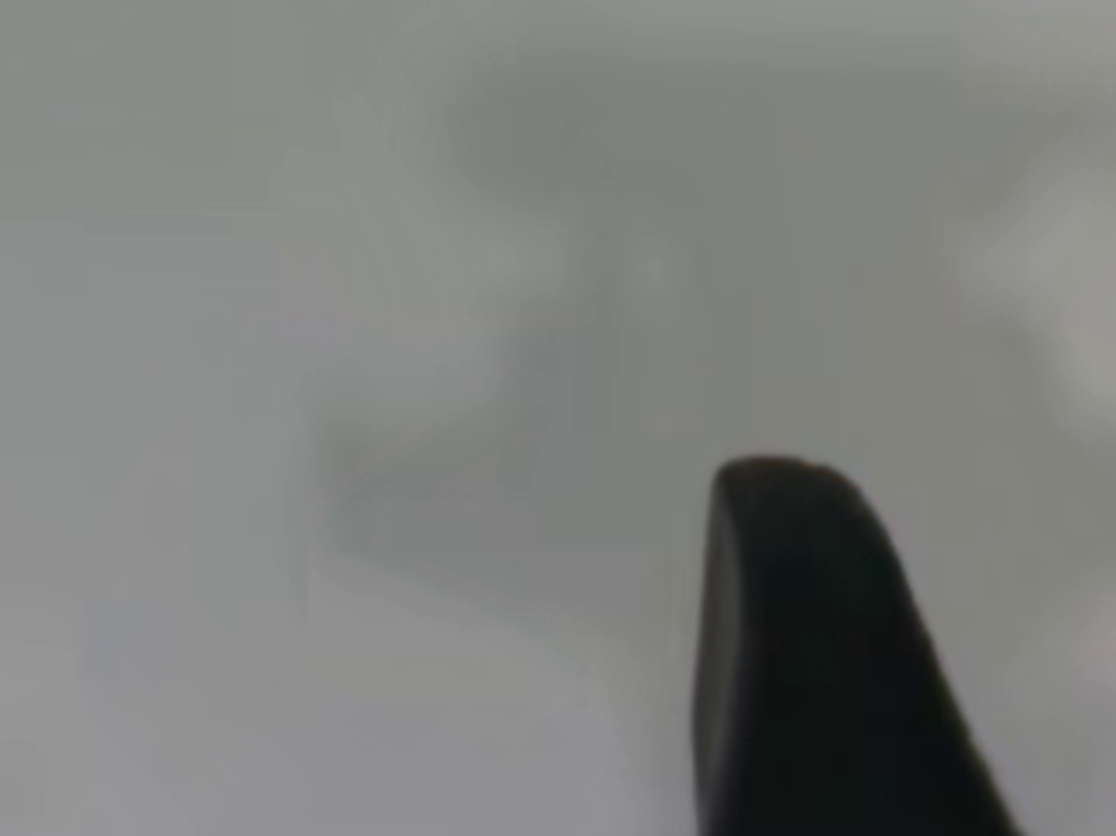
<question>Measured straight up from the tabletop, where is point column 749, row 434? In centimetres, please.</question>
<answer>0.0</answer>
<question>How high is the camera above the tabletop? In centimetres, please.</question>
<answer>39.3</answer>
